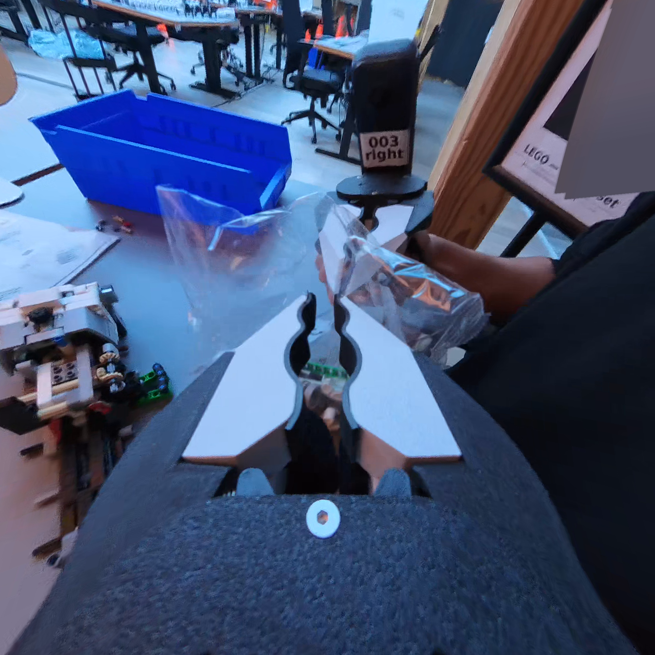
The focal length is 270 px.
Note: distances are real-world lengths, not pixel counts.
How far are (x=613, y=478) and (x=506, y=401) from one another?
8.2 centimetres

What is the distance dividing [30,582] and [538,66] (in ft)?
2.97

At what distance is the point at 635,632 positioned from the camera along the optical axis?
128 mm

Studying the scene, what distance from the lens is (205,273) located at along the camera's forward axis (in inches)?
5.41

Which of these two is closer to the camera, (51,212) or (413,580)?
(413,580)

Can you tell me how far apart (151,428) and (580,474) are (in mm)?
228

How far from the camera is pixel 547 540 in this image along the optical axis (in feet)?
0.17

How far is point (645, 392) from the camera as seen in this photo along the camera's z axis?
0.505 ft

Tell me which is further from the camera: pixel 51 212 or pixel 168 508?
pixel 51 212

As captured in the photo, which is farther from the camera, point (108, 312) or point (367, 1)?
point (367, 1)

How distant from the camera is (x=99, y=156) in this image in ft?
1.20

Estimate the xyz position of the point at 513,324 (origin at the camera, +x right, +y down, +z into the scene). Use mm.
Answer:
(177, -3, 262)

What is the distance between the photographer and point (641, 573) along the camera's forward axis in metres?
0.13

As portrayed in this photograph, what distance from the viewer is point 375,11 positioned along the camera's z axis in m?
2.85

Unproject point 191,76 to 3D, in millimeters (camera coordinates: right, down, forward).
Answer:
(-1808, -3350, 3664)

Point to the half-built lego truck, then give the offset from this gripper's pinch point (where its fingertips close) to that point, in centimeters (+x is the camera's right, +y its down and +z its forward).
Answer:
(60, 354), offset (-21.3, 3.6, 6.7)

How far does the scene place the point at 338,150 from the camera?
2877mm

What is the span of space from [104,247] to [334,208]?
13.21 inches
